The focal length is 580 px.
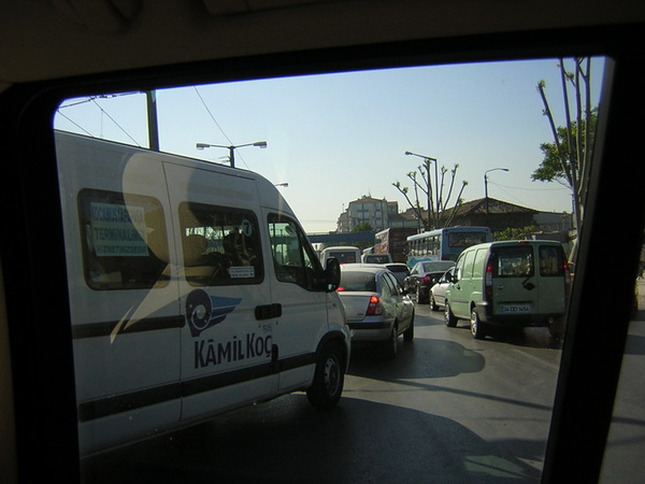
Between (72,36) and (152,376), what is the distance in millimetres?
2224

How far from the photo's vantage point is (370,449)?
474 centimetres

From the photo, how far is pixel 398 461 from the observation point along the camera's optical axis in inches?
173

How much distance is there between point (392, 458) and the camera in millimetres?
4484

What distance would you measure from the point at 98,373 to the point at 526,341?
778 cm

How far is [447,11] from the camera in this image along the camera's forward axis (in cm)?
230

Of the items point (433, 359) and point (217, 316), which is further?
point (433, 359)

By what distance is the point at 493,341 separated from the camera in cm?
1030

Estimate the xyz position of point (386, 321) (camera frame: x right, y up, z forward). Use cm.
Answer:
(99, -123, 896)

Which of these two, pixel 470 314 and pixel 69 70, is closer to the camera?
pixel 69 70

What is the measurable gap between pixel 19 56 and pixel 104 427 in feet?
7.15

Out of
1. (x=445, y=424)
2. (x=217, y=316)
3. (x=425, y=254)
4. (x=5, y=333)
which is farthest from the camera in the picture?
(x=425, y=254)

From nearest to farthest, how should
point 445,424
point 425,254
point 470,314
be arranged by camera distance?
1. point 445,424
2. point 470,314
3. point 425,254

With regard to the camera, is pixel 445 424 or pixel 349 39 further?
pixel 445 424

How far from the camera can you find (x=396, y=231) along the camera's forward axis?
28719 mm

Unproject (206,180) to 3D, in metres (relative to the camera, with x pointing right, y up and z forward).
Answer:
(-0.93, 0.50, 4.64)

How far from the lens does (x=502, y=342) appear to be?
1006cm

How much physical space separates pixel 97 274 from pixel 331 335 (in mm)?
3086

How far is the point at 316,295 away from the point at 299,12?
3846 millimetres

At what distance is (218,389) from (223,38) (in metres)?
2.79

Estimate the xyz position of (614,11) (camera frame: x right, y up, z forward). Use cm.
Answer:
(108, 85, 213)

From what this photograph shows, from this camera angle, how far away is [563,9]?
2164 mm

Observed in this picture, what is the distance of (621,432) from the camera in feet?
13.1
